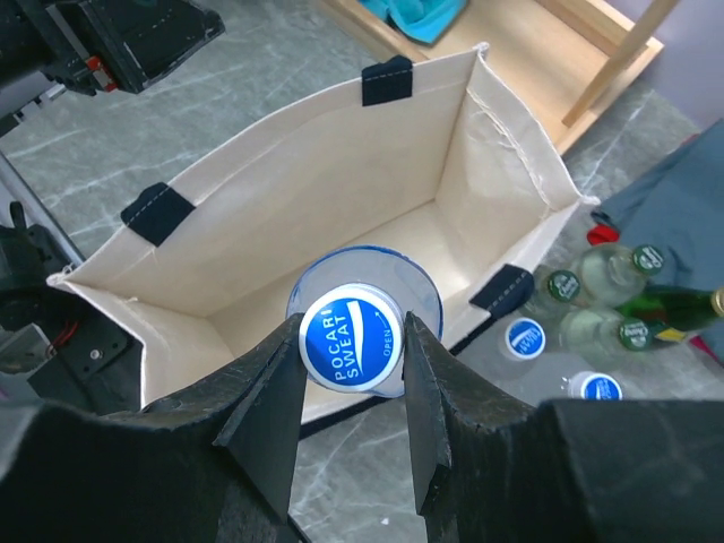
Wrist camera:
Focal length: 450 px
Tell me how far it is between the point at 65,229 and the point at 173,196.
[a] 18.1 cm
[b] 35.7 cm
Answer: b
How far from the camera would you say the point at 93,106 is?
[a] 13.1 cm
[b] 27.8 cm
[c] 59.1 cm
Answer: c
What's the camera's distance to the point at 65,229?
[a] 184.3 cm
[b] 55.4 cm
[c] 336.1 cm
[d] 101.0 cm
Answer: b
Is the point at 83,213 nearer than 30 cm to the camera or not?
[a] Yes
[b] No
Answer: b
